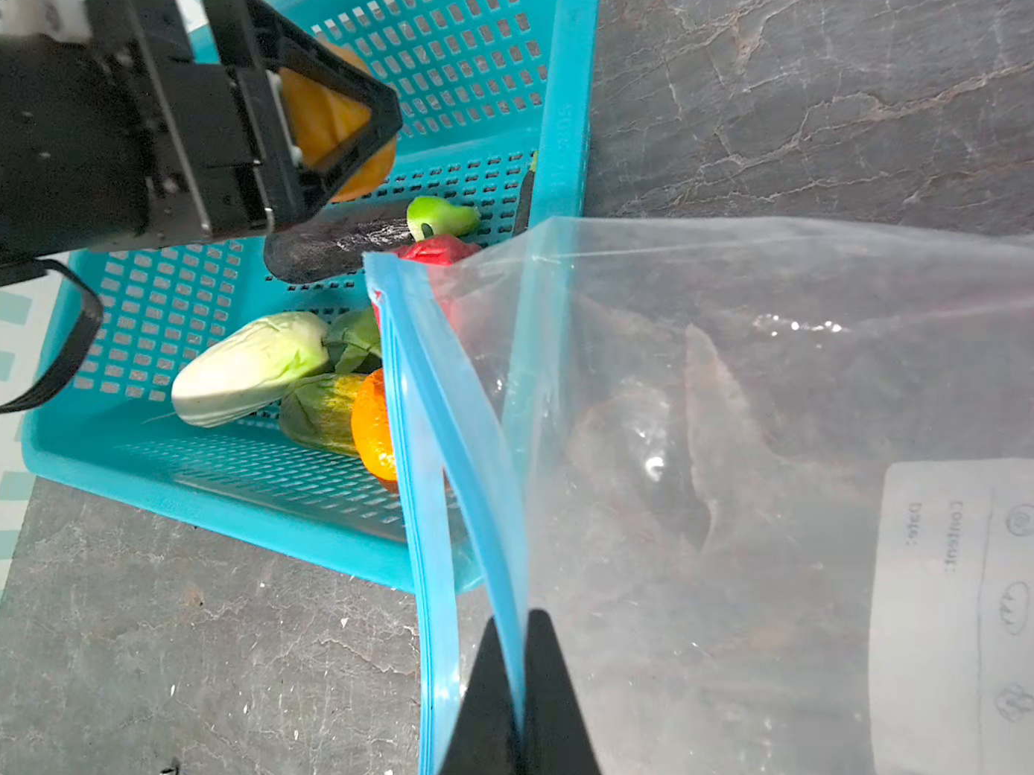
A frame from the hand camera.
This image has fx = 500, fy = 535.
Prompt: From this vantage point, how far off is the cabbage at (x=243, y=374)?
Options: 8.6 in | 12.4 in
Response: 12.4 in

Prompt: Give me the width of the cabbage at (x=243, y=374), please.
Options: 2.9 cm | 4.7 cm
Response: 4.7 cm

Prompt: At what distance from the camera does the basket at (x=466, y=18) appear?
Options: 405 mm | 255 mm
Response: 255 mm

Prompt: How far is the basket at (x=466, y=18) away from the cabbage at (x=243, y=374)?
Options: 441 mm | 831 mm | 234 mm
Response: 234 mm

